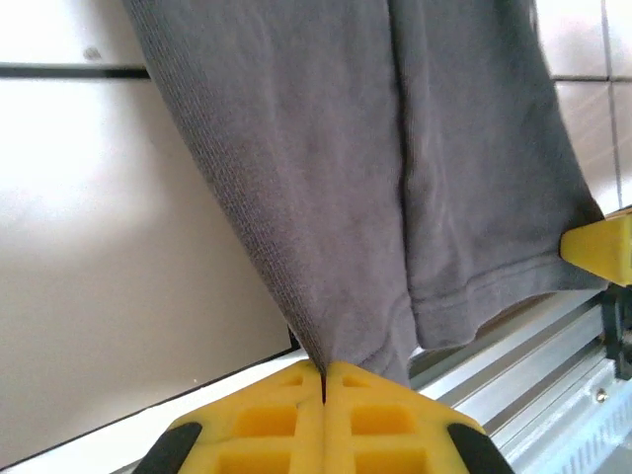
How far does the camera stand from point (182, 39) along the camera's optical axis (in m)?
0.10

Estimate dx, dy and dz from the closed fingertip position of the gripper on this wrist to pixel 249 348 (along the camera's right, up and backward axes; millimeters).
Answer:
(-24, -3, -40)

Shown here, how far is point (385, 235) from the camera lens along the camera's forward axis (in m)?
0.16

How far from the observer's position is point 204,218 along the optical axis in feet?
0.41

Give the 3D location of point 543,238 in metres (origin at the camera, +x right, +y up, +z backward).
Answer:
(0.124, 0.000, -0.209)

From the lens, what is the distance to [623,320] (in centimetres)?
27.7

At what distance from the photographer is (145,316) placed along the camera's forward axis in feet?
0.38

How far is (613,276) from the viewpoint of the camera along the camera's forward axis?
179mm

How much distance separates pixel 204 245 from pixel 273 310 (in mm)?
34

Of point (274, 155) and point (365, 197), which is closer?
point (274, 155)

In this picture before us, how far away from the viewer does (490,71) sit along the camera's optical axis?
193 mm

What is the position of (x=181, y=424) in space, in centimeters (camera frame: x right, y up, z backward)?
(-2.2, -3.0, -6.4)

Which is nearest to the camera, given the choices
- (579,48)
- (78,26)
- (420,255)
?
(78,26)

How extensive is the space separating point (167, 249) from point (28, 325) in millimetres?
40

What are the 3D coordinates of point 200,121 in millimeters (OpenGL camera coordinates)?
(-30, 31, -104)

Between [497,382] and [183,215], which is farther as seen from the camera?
[497,382]

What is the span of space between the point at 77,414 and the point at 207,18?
4.57 inches

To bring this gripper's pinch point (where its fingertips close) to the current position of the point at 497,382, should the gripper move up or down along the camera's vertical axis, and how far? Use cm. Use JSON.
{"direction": "down", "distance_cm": 4.3}

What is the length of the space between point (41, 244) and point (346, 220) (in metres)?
0.10

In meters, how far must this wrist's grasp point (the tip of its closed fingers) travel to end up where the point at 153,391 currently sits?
0.06

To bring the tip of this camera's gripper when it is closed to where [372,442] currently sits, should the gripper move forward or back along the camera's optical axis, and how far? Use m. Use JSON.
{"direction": "back", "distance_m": 0.035}

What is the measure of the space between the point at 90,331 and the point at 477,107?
0.619 feet

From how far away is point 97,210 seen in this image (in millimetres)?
109

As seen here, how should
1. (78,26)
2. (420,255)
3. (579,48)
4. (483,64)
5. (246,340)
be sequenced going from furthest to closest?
(579,48) → (483,64) → (420,255) → (246,340) → (78,26)

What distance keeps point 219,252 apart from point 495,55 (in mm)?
168

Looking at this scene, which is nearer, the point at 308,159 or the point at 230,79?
the point at 230,79

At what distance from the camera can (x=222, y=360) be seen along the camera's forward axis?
0.422 ft
